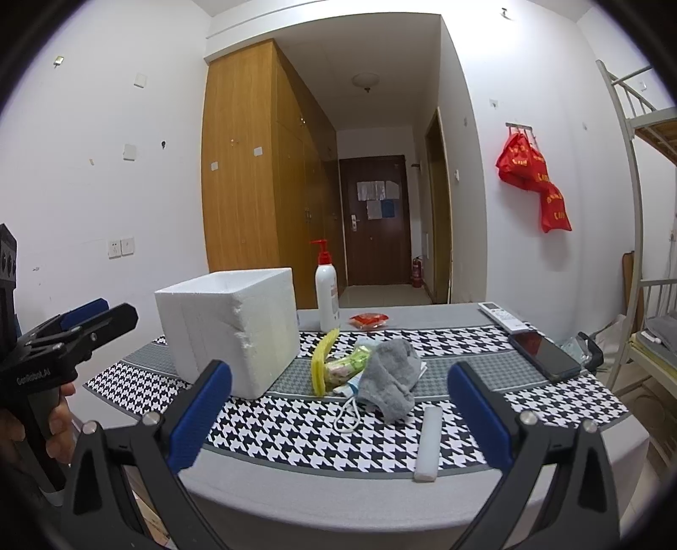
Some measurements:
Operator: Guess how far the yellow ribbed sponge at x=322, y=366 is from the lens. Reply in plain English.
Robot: The camera is 327 millimetres from the yellow ribbed sponge at x=322, y=366.
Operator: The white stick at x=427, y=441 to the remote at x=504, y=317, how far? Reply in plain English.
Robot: Straight line: 398 millimetres.
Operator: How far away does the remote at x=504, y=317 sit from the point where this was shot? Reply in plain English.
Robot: 495 millimetres from the camera.
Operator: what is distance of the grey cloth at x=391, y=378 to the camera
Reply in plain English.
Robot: Maybe 307 millimetres.
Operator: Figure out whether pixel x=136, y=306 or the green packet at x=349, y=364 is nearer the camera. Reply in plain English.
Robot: The closer one is the green packet at x=349, y=364.
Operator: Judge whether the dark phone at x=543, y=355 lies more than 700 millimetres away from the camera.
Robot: nope
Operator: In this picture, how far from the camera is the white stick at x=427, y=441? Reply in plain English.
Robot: About 227 millimetres from the camera.
